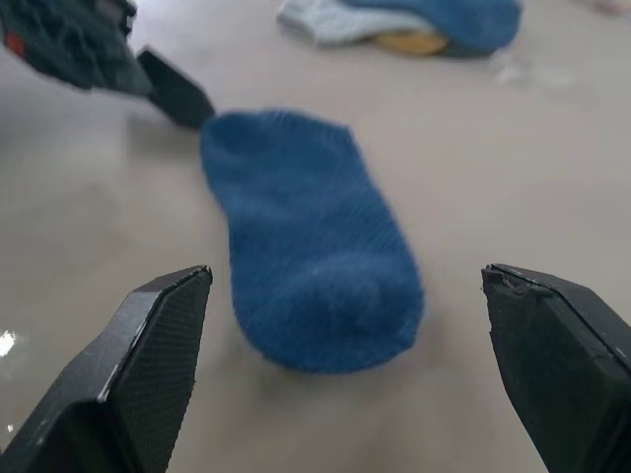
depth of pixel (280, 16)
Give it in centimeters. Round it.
Pixel (280, 16) sits about 36 centimeters away.
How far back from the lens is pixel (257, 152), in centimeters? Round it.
Estimated at 22 centimeters.
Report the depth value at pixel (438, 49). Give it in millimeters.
Looks like 334 millimeters.
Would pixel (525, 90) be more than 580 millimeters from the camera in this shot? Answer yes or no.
No.
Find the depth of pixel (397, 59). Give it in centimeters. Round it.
It's roughly 34 centimeters from the lens.
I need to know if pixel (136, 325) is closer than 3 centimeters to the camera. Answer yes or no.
No.
